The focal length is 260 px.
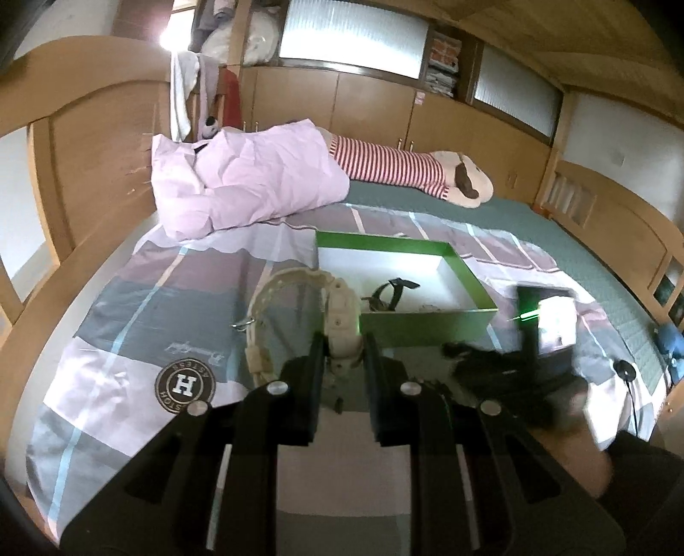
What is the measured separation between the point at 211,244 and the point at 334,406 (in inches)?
15.83

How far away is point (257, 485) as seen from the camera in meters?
0.040

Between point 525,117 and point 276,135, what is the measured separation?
1503 millimetres

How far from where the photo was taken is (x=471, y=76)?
1000mm

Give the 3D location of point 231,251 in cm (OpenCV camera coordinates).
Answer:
(-21.6, -3.9, 48.3)

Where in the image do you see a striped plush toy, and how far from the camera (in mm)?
[406, 170], 1021 mm

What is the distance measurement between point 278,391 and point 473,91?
1584mm

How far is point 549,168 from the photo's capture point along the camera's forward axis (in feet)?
4.055

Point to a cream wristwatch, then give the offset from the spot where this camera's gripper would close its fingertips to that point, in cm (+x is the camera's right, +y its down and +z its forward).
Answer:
(342, 312), offset (0.1, -1.6, -1.0)

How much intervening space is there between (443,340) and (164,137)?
2.369ft

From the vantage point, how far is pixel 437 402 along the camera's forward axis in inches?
2.82

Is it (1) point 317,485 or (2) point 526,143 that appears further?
(2) point 526,143

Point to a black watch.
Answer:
[391, 293]

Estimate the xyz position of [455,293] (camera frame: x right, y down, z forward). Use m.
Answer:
(0.219, 0.042, 0.471)

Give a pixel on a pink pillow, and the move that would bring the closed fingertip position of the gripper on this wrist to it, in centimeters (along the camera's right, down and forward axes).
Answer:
(243, 180), offset (-23.1, -24.9, 43.1)

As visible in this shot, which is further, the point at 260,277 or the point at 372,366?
the point at 260,277

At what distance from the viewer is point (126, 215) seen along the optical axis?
0.408 metres

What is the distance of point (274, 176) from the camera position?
0.591 meters

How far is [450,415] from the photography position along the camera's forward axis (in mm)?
68

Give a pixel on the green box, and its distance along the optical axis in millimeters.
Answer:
(428, 329), 349 millimeters

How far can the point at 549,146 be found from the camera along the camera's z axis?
118.9 cm
